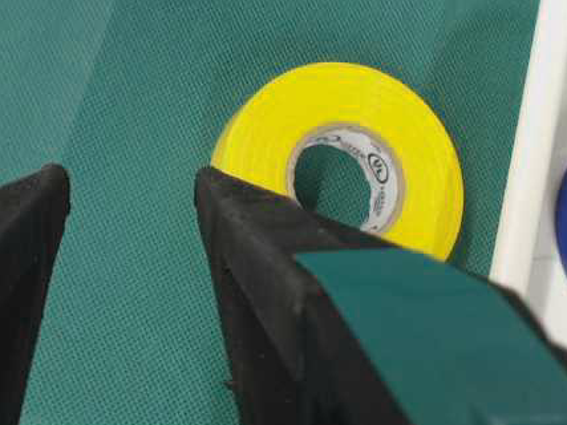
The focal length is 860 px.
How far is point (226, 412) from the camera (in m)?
0.25
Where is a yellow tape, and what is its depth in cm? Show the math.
Position in the image: (352, 108)
Edge pixels: (249, 100), (462, 189)
Size in the image = √((462 - 249)² + (189 - 100)²) = 231 px
Real size ≈ 7.0 cm
Distance = focal length · real size / size in the image = 860 · 7.0 / 231 = 26.1 cm
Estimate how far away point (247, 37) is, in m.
0.28
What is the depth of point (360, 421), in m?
0.08
